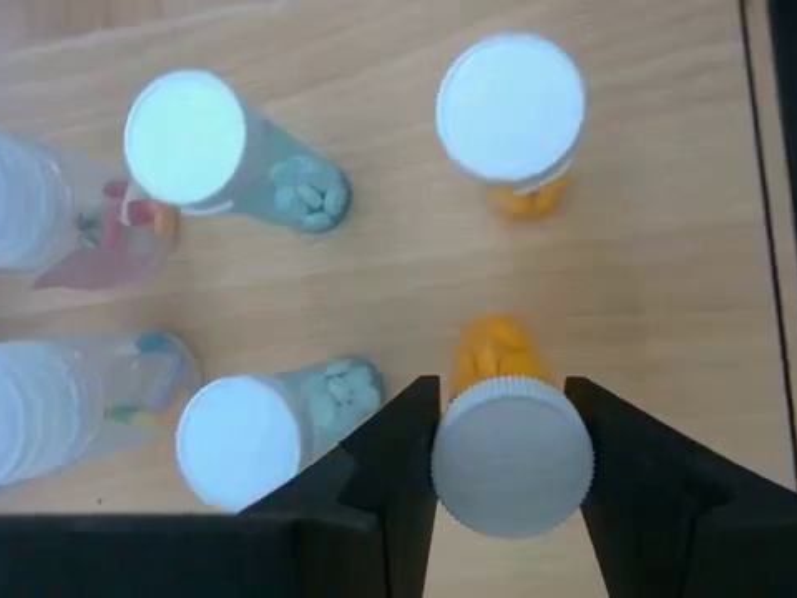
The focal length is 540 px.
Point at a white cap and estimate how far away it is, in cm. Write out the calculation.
Location: (513, 446)
Edge pixels: (513, 377), (513, 537)
Size in the image = 537 - 377 = 160 px
True size ≈ 2.4 cm
Distance = focal length * true size / size in the image = 540 * 2.4 / 160 = 8.1 cm
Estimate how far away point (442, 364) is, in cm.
15.2
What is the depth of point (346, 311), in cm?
15.7
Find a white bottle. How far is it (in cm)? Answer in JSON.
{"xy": [37, 401], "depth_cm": 11.4}
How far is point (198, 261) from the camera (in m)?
0.164
